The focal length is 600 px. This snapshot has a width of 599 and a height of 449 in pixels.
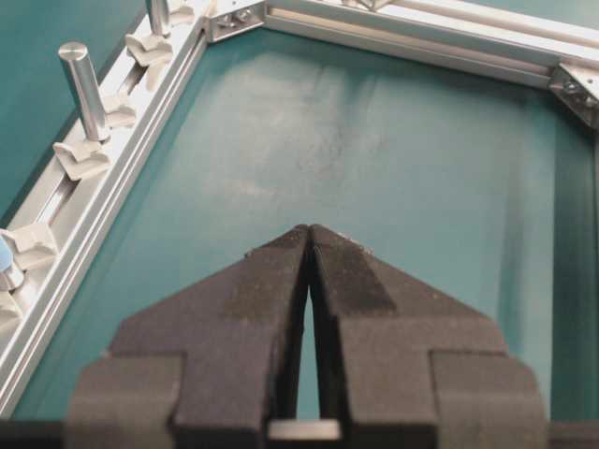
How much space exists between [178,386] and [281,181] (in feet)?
0.804

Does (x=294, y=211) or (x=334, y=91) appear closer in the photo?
(x=294, y=211)

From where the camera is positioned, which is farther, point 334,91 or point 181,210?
point 334,91

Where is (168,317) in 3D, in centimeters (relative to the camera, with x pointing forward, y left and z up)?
(8.4, 1.7, -1.4)

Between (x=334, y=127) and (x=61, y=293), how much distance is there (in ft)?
0.551

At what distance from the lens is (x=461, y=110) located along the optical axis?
34.8 centimetres

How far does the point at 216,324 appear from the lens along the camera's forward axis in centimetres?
8.0

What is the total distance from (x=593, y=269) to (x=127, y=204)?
0.765ft

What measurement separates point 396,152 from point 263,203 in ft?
0.267

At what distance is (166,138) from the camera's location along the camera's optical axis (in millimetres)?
320

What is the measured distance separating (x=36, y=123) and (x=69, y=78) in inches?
3.42

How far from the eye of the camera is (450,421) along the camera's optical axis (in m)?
0.066

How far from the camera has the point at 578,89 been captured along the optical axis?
33.8cm

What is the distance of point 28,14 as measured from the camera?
369mm

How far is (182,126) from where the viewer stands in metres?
0.326

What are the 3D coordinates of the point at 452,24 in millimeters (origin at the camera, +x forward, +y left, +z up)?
(351, -97, 116)

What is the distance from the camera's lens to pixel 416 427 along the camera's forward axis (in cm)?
6.5

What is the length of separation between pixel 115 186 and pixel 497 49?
0.766 feet

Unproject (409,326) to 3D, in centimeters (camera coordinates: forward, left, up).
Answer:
(7.9, -1.6, -1.4)

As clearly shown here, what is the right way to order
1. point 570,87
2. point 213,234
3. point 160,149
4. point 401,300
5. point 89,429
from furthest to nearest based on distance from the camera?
point 570,87 → point 160,149 → point 213,234 → point 401,300 → point 89,429

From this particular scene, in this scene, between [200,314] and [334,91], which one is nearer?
[200,314]

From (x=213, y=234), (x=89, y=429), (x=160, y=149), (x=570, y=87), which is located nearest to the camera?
(x=89, y=429)

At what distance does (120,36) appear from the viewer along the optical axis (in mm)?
364
